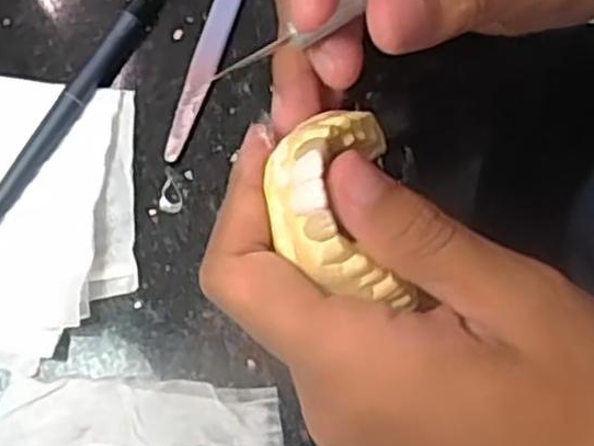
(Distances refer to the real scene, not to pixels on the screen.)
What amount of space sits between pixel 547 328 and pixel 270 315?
0.064 metres

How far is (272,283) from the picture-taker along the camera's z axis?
19.0 cm

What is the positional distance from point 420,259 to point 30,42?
169 mm

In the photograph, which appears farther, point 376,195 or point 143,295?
point 143,295

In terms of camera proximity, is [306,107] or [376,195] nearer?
[376,195]

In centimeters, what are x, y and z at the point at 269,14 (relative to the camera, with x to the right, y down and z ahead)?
(-1.0, -7.4, 27.5)

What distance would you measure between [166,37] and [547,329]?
0.167m

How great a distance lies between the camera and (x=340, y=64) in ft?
0.649

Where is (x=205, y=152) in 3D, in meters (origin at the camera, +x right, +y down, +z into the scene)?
(-0.031, -0.024, 0.266)

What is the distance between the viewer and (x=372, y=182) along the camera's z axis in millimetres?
189

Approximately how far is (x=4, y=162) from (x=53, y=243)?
0.037 m

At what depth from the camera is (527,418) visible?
17.8 centimetres

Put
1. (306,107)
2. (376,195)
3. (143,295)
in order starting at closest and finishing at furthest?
(376,195)
(306,107)
(143,295)

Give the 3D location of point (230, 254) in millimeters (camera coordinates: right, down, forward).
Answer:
(-16, 7, 191)

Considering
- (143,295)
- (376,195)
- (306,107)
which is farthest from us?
(143,295)

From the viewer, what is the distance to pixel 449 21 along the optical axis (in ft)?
0.594

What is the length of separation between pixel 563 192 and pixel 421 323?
0.305 meters

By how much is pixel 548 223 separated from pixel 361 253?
29.6cm

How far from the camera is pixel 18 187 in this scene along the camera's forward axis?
0.259 meters

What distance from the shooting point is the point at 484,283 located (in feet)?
0.611

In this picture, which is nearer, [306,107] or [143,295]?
[306,107]

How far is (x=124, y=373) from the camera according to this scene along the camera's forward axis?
24.9 cm

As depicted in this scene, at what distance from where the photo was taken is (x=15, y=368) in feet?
0.814
